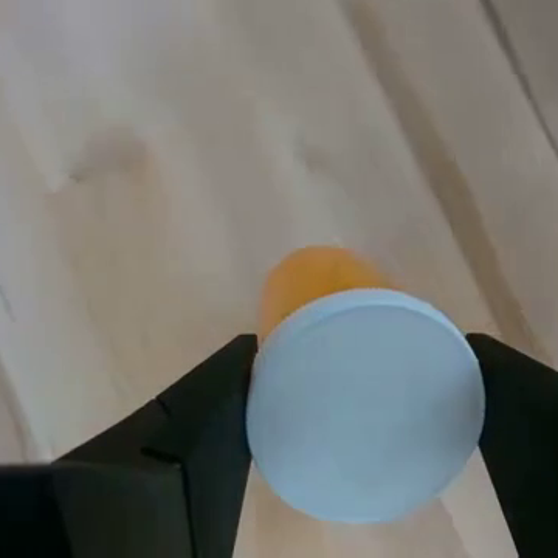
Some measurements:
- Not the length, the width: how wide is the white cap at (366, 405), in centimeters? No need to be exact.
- Roughly 4 centimeters
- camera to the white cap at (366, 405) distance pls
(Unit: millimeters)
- Roughly 86 millimeters
